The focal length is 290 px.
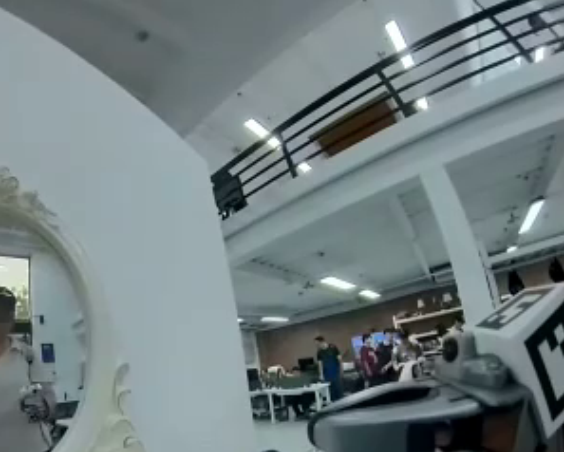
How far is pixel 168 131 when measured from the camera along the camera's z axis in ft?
3.761

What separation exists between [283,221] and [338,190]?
2.078 feet

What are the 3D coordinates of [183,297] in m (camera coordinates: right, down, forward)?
(-0.278, 0.200, 0.784)

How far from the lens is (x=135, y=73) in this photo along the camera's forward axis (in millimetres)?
3909

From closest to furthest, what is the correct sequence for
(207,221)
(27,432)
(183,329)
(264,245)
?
(27,432), (183,329), (207,221), (264,245)

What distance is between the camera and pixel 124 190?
75.8cm

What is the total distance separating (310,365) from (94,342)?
616.3 cm

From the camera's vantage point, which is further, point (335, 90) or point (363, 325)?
point (363, 325)

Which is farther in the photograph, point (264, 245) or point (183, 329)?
point (264, 245)

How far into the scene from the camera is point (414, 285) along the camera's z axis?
618.9 cm

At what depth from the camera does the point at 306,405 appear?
5.556 metres

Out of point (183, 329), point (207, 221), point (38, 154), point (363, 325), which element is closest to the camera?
point (38, 154)

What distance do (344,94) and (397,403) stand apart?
3654 mm

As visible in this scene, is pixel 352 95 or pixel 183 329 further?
pixel 352 95

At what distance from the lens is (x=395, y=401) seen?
0.207 m

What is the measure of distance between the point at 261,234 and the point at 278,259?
1.067 metres

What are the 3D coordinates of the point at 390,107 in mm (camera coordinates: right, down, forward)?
(1084, -1168, 3029)

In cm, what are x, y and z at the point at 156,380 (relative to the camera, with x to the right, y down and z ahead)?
(-28.0, 36.1, 56.2)

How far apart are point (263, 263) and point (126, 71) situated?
11.412ft

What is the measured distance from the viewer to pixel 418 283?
20.240ft

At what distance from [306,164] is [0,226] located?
314.7cm

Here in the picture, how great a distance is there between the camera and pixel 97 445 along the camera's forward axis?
13.96 inches

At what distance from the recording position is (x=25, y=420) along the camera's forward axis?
0.278 meters
